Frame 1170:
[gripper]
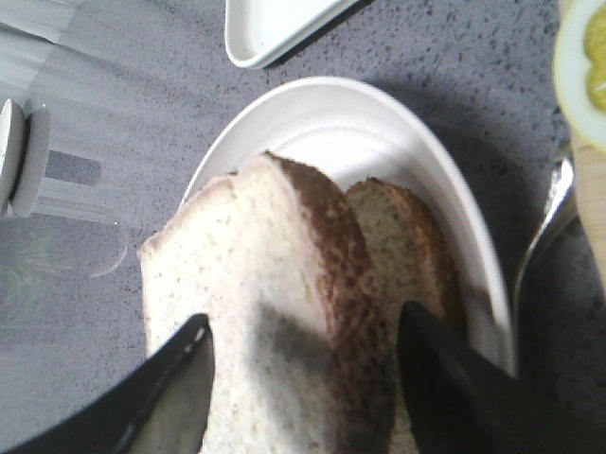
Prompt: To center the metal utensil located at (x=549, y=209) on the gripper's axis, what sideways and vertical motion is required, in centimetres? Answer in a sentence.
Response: It needs 6.0 cm right and 3.1 cm up.

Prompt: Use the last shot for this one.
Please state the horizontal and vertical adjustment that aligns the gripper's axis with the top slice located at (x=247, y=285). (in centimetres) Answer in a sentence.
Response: Shift it 1.8 cm left and 0.7 cm up.

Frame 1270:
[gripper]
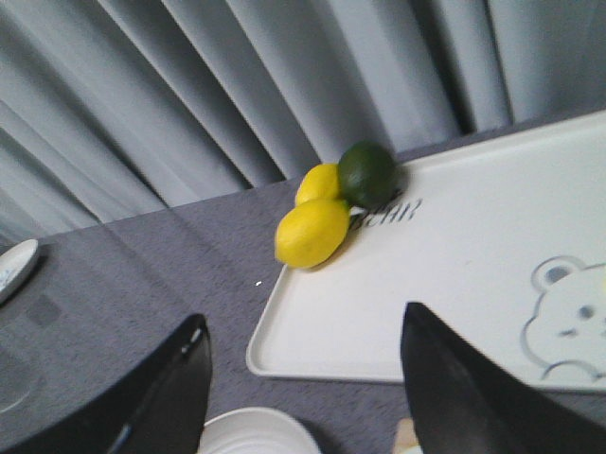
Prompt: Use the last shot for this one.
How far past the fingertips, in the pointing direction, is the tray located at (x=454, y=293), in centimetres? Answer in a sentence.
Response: I'd say 24.1 cm.

